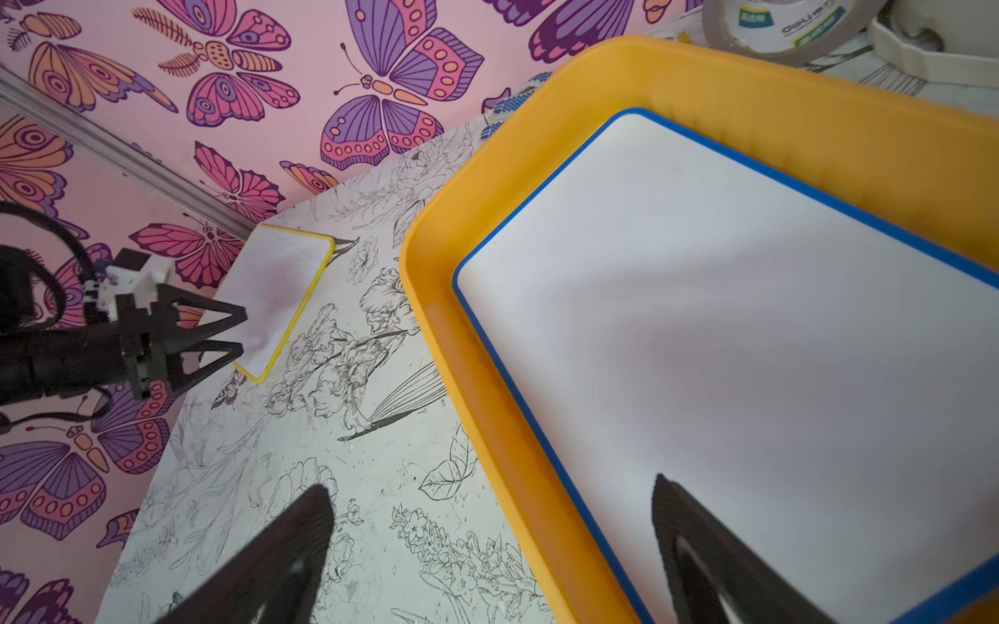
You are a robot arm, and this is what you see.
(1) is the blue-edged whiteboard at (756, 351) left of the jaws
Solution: Nope.
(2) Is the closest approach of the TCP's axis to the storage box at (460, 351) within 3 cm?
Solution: Nope.
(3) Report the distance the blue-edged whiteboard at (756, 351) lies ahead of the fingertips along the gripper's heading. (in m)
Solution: 0.099 m.
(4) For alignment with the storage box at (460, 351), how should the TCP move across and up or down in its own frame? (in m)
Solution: Left by 0.024 m and down by 0.052 m.
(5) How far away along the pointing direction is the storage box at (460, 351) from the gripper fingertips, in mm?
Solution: 150 mm.
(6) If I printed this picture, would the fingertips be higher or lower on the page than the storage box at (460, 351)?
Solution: Lower.
